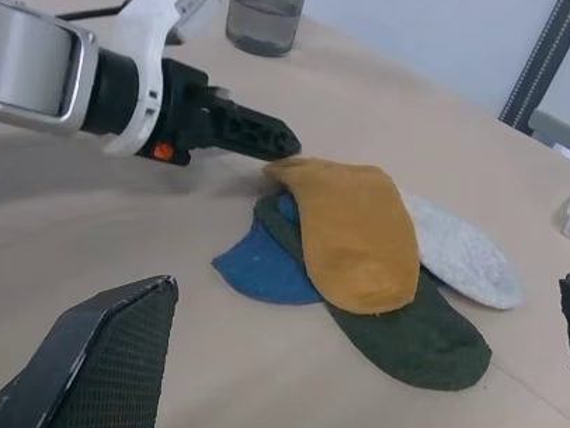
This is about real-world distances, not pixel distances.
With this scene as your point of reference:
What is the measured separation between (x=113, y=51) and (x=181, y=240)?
0.396ft

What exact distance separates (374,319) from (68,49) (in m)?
0.222

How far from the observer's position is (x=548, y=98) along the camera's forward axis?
76.3 cm

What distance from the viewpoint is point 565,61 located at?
742 mm

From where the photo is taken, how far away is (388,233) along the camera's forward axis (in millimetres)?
353

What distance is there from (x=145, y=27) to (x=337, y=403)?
238 mm

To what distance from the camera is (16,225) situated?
31.8 centimetres

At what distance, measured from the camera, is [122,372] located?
7.7 centimetres

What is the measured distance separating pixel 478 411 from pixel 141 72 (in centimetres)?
26.7

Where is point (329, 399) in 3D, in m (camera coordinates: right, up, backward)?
(0.022, -0.094, -0.273)

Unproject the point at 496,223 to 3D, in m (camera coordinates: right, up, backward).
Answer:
(0.177, -0.008, -0.452)

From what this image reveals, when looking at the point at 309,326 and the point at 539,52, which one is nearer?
the point at 309,326

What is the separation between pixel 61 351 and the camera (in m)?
0.069

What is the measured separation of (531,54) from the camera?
76.5 centimetres

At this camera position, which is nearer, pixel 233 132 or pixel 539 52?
pixel 233 132

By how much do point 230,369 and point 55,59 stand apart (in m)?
0.181

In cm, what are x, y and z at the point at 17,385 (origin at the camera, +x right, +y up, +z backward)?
(-3.1, -2.0, -6.5)

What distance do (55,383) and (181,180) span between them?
337 millimetres

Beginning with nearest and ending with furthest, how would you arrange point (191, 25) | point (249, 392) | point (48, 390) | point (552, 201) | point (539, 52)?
point (48, 390) → point (249, 392) → point (191, 25) → point (552, 201) → point (539, 52)

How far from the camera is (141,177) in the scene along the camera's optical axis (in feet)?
1.266

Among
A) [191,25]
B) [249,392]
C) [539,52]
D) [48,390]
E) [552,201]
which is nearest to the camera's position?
[48,390]

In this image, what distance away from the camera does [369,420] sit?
0.268 meters

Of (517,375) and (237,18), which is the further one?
(237,18)
